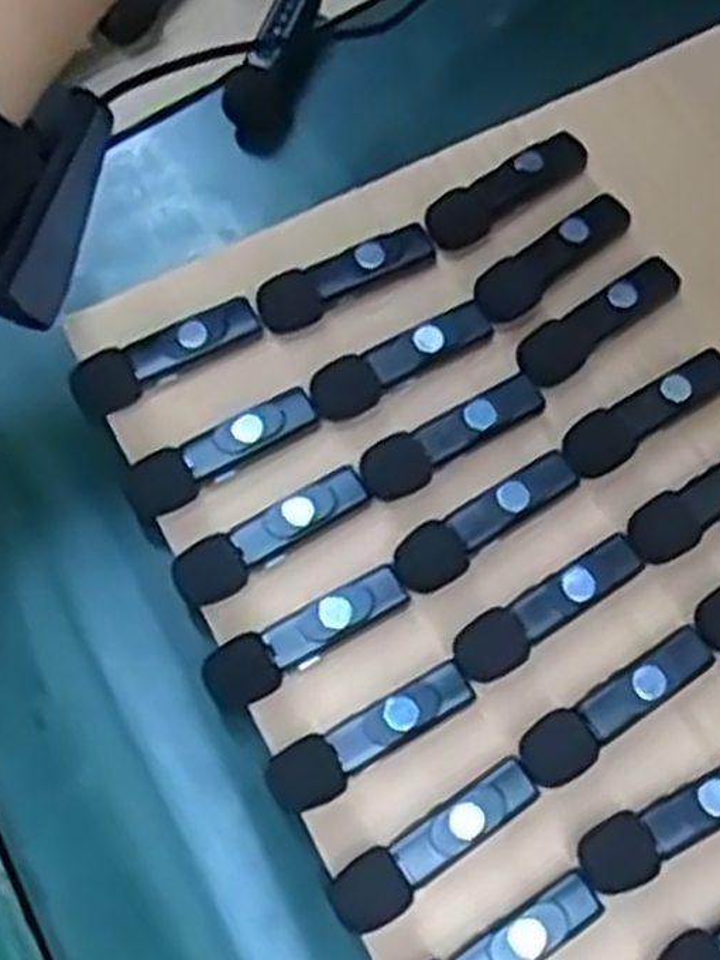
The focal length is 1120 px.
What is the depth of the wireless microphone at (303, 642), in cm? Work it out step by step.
Opposite edges: (209, 691), (396, 578)
True size across the line of sight ≈ 6.7 cm
Size in the image = √((396 − 209)² + (691 − 578)²) = 218 px
Distance from the camera = focal length × true size ÷ size in the image = 1120 × 6.7 ÷ 218 = 34.4 cm
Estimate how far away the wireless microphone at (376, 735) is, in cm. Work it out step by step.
Opposite edges: (271, 793), (468, 682)
True size across the line of sight ≈ 6.7 cm
Size in the image = √((468 − 271)² + (793 − 682)²) = 226 px
Distance from the camera = focal length × true size ÷ size in the image = 1120 × 6.7 ÷ 226 = 33.2 cm
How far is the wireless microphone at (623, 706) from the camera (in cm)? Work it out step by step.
Opposite edges: (528, 774), (697, 634)
True size across the line of sight ≈ 6.6 cm
Size in the image = √((697 − 528)² + (774 − 634)²) = 219 px
Distance from the camera = focal length × true size ÷ size in the image = 1120 × 6.6 ÷ 219 = 33.8 cm
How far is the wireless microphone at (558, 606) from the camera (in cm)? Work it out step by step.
Opposite edges: (460, 670), (631, 547)
True size across the line of sight ≈ 6.6 cm
Size in the image = √((631 − 460)² + (670 − 547)²) = 211 px
Distance from the camera = focal length × true size ÷ size in the image = 1120 × 6.6 ÷ 211 = 35.0 cm
